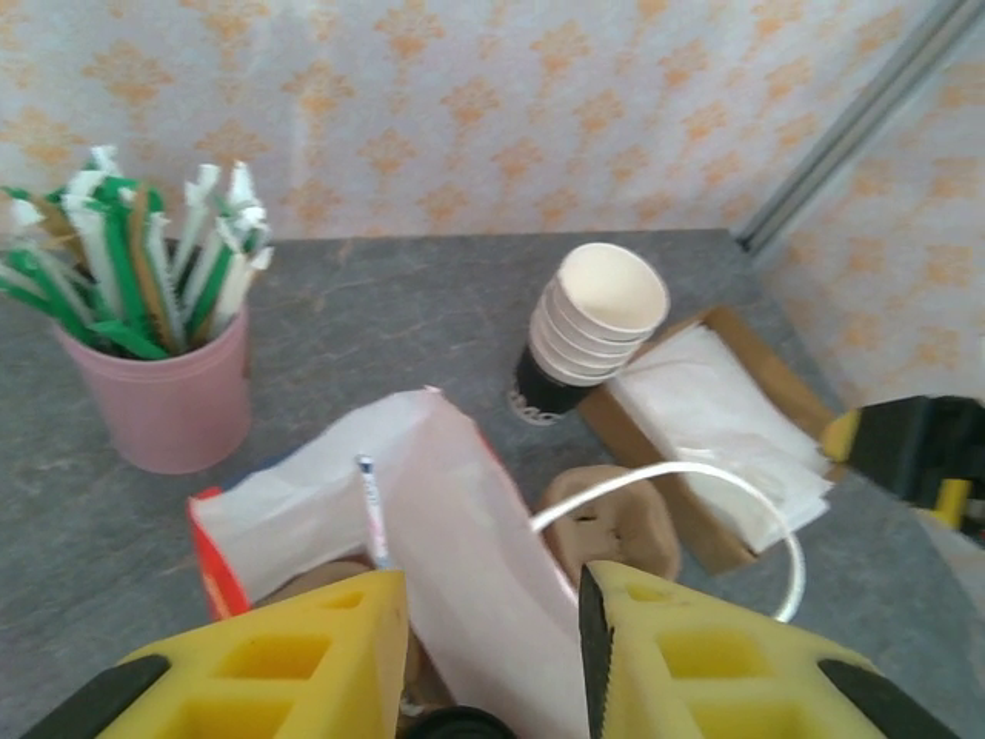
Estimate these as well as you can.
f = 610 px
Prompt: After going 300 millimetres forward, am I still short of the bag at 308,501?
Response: No

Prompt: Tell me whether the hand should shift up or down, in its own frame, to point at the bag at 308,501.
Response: It's down in the gripper's frame.

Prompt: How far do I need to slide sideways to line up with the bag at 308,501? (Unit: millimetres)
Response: That's 83 millimetres to the left.

